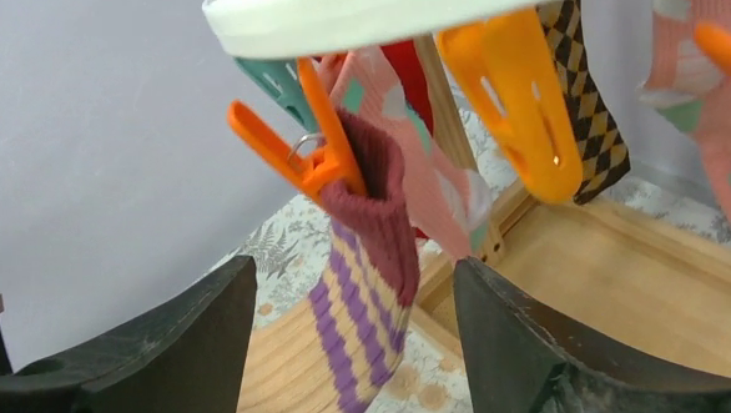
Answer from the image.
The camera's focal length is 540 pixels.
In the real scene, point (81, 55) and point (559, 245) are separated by 625 millimeters, point to point.
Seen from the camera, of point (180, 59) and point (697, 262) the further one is point (180, 59).
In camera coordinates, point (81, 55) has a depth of 666 millimeters.
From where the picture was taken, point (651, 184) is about 633 millimeters away.
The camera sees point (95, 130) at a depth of 712 millimeters.
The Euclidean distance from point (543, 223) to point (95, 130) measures 590 millimeters.
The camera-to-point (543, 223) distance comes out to 646 millimeters.
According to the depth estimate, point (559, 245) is 618 millimeters from the camera.
